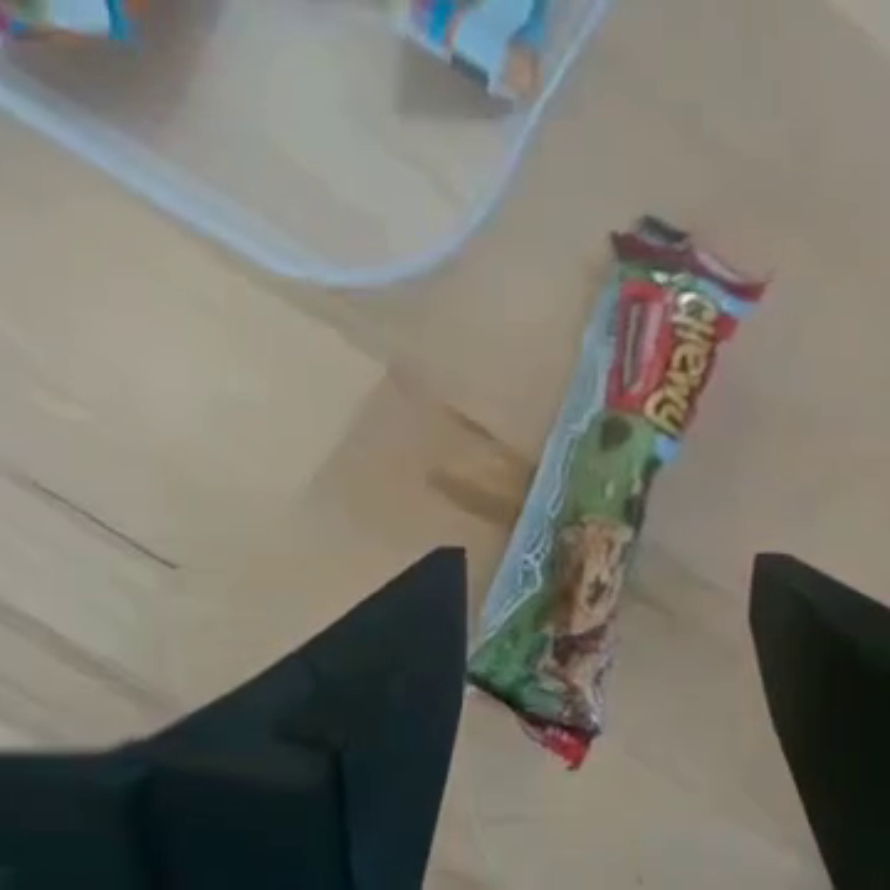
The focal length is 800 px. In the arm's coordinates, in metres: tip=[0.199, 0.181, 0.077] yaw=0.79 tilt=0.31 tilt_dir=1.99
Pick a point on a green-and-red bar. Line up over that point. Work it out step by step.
Green-and-red bar: at (616, 505)
Spot straight below the gripper: (556, 510)
Error right in the image ≈ 0.012 m
Error up in the image ≈ 0.002 m
Image right, in the arm's axes = (cos(yaw), sin(yaw)) = (cos(0.79), sin(0.79)) = (0.704, 0.710)
Image up, in the arm's axes = (-sin(yaw), cos(yaw)) = (-0.710, 0.704)
Move = error right × image right + error up × image up = 0.012 × (0.704, 0.710) + 0.002 × (-0.710, 0.704) = (0.007, 0.010) m
Goal = tip + move = (0.199, 0.181) + (0.007, 0.010) = (0.206, 0.191) m
Distance to move = √(0.007² + 0.010²) = 0.012 m
Lined up before the move (within 0.02 m)? 0.012 < 0.02, so yes
